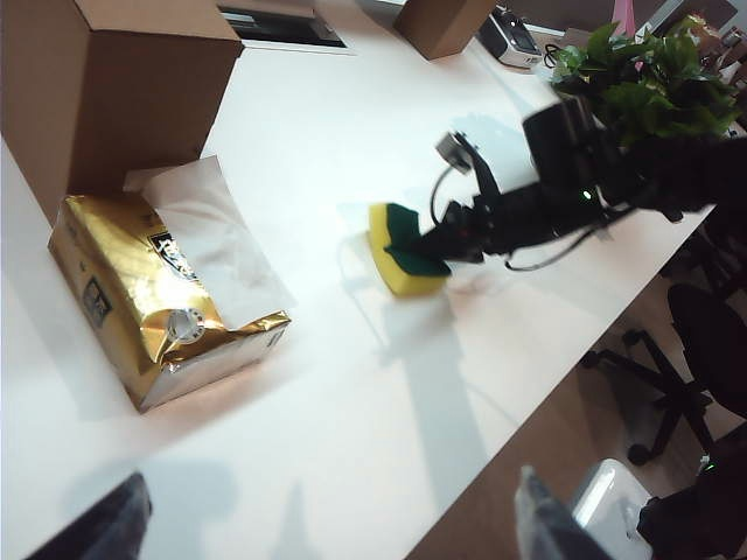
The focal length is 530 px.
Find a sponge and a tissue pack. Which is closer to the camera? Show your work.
Sponge: pixel (411, 274), depth ≈ 52.8 cm
Tissue pack: pixel (148, 308), depth ≈ 31.9 cm
Compare the depths: 31.9 < 52.8
Closer to the camera: tissue pack
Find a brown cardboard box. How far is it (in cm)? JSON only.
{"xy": [114, 82], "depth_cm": 29.4}
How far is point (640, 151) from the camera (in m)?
0.44
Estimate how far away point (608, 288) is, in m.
0.81
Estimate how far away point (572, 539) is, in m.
0.08
